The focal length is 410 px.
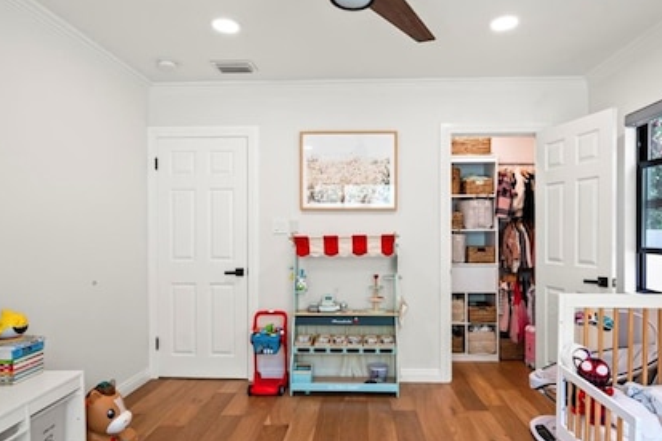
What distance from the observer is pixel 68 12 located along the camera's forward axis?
8.18 feet

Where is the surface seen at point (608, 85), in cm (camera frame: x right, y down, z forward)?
(203, -97, 298)

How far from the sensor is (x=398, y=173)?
336 centimetres

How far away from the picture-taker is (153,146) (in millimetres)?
3531

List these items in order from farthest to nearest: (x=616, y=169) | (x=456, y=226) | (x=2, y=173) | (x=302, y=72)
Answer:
(x=456, y=226) > (x=302, y=72) > (x=616, y=169) > (x=2, y=173)

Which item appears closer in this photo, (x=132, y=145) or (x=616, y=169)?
(x=616, y=169)

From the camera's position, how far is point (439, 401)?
286cm

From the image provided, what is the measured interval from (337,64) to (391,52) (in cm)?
44

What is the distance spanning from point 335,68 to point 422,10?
0.94 m

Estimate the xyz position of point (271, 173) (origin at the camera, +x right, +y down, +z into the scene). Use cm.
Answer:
(-48, -37, 345)

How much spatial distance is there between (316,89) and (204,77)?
2.92ft

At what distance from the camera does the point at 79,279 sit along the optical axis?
8.73 feet

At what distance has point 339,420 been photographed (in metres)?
2.59

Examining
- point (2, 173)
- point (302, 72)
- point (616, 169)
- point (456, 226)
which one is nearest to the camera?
point (2, 173)

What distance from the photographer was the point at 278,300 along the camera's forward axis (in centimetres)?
339

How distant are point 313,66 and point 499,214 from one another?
222 centimetres

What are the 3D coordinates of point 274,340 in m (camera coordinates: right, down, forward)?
(-0.41, 0.90, 3.02)

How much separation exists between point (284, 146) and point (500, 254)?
2.38 metres

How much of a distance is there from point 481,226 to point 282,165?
196 centimetres

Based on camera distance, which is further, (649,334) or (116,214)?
(116,214)

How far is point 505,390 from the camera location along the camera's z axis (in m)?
3.05

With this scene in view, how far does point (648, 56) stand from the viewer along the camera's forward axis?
2564 millimetres

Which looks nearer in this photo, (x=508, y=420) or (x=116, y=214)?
(x=508, y=420)
